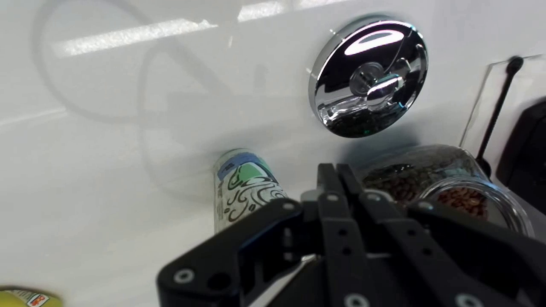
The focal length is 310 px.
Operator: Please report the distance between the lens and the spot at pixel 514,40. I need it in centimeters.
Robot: 36 cm.
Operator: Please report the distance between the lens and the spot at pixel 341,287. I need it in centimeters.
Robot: 7 cm.
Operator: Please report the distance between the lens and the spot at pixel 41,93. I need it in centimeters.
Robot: 25 cm.
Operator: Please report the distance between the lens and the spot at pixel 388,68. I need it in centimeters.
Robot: 32 cm.
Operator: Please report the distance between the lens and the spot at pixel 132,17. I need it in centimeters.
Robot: 24 cm.
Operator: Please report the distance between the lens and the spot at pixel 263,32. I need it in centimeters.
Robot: 28 cm.
